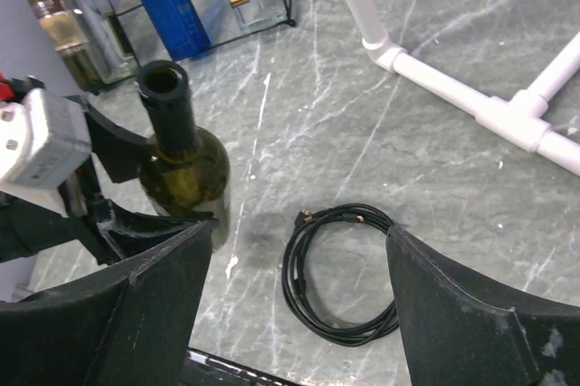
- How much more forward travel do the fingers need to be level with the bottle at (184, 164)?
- Approx. 10.0 cm
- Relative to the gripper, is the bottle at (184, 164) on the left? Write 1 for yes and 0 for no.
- 1
